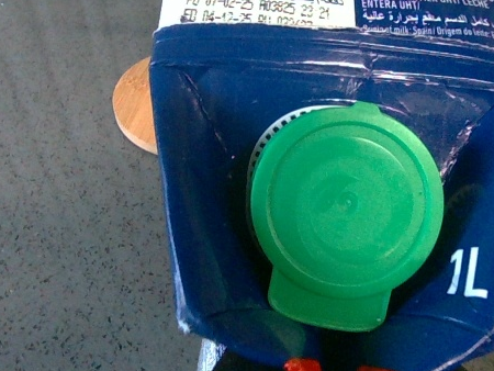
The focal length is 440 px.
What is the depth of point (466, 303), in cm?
6.8
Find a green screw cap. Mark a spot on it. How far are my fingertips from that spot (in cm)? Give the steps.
Where the fingertips would meet: pixel (306, 236), depth ≈ 10.2 cm
Green screw cap: pixel (347, 191), depth ≈ 7.1 cm
Ahead = object depth − fingertip depth = 7.1 − 10.2 = -3.1 cm
Right of the fingertips ≈ 0.4 cm
Down from the fingertips ≈ -1.4 cm
Total distance = √(ahead² + right² + down²) = √((-3.1)² + 0.4² + (-1.4)²) = 3.4 cm
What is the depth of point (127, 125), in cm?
31.9
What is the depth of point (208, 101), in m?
0.08
